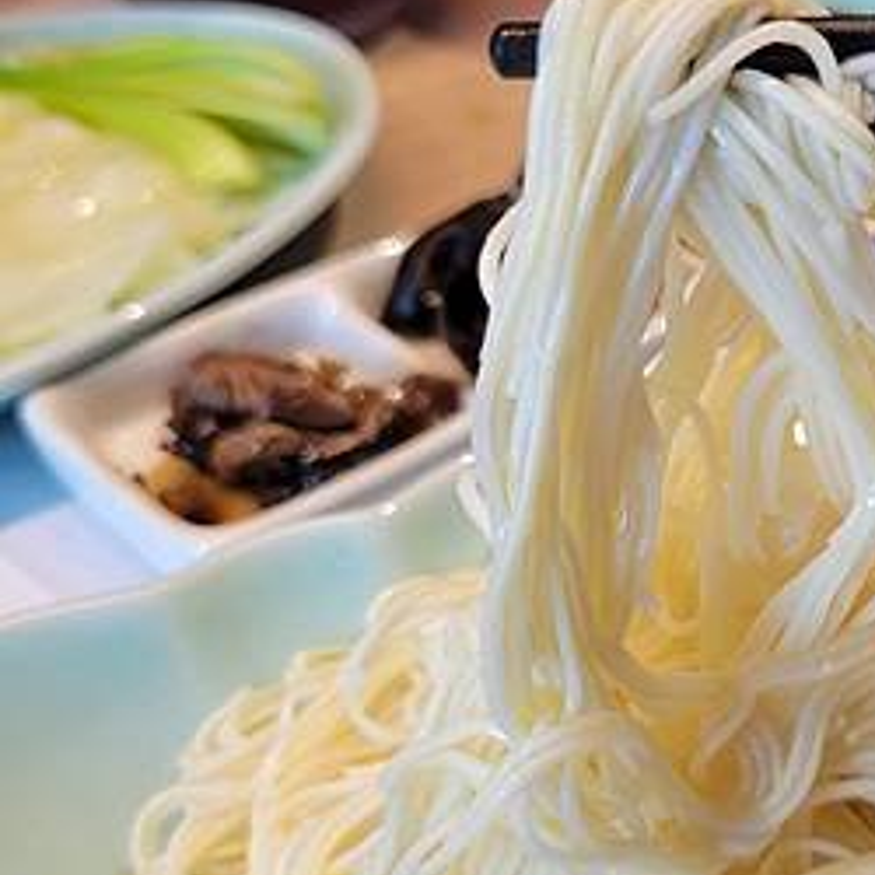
depth at the food on white plate at column 740, row 757	454 millimeters.
the surface at column 236, row 575 distance from the dark pickled mushroom at column 281, row 428	54 millimeters.
the small white dish at column 253, row 323 vs the surface at column 288, row 810 nearer	The surface at column 288, row 810.
proximity winner the dark pickled mushroom at column 281, row 428 vs the surface at column 92, row 78	The dark pickled mushroom at column 281, row 428.
camera-to-surface at column 236, row 575 distance	507 millimeters.
line length the food on white plate at column 740, row 757 to the small white dish at column 253, row 323	181 millimeters.
camera range to the surface at column 337, row 428	555 millimeters.
